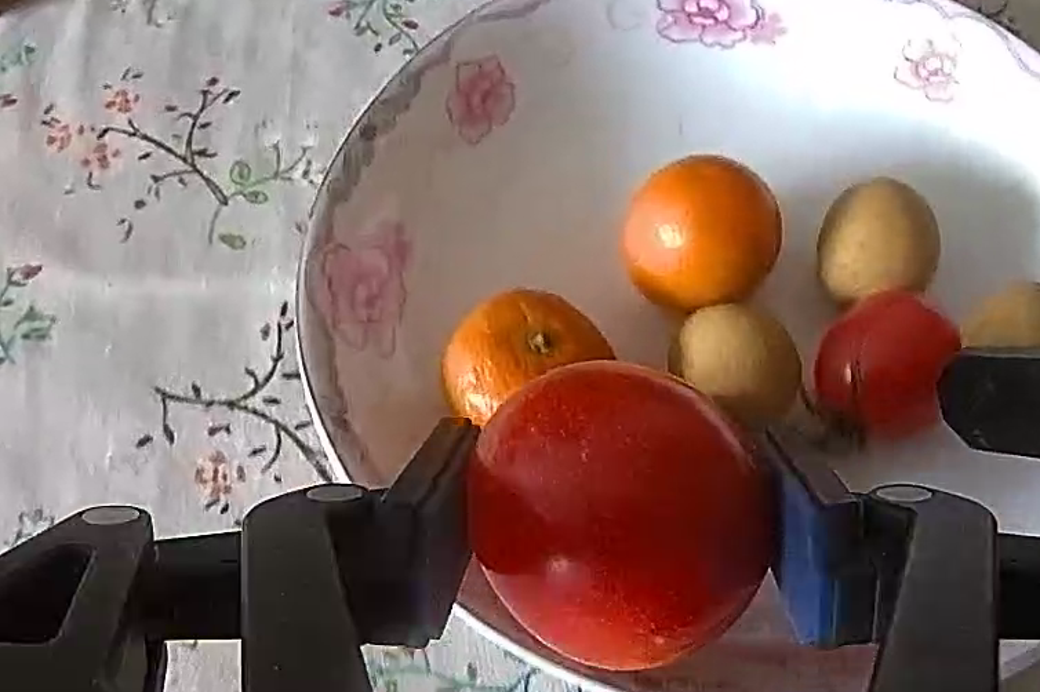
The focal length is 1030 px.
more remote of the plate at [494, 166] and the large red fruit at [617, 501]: the plate
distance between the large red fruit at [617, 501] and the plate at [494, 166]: 5 inches
